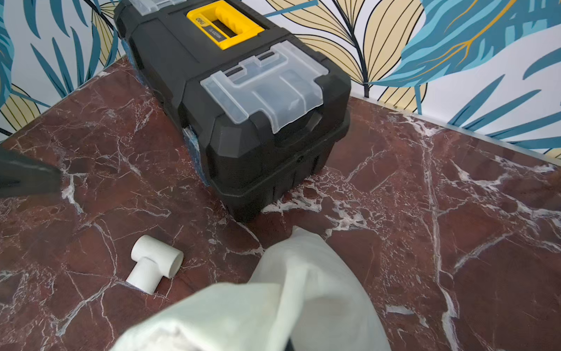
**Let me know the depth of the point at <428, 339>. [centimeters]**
31.3 centimeters.

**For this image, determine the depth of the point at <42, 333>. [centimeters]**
27.9 centimeters.

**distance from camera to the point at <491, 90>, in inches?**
17.9 inches.

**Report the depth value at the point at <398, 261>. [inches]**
14.1 inches.

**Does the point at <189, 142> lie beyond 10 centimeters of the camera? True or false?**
True.

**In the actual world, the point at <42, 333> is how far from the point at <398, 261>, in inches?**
18.9 inches.

